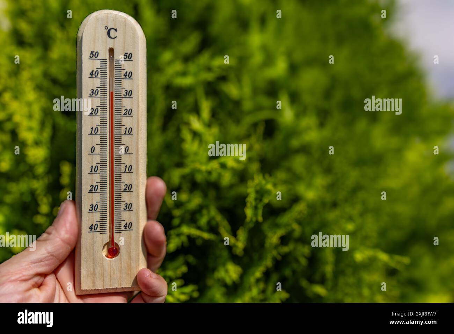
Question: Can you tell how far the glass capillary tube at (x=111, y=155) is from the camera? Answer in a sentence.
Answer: The camera sees the glass capillary tube at (x=111, y=155) at a depth of 33cm.

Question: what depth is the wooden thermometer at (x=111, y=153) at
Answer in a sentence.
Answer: From the viewpoint of this photo, the wooden thermometer at (x=111, y=153) is 33cm away.

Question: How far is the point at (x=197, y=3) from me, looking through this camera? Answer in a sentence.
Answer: The distance between the lens and the point at (x=197, y=3) is 42cm.

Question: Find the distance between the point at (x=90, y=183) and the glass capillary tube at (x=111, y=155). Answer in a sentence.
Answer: The direct distance between the point at (x=90, y=183) and the glass capillary tube at (x=111, y=155) works out to 2cm.

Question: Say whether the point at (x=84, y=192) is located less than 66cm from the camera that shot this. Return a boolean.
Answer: True

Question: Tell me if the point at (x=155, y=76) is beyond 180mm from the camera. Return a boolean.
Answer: True

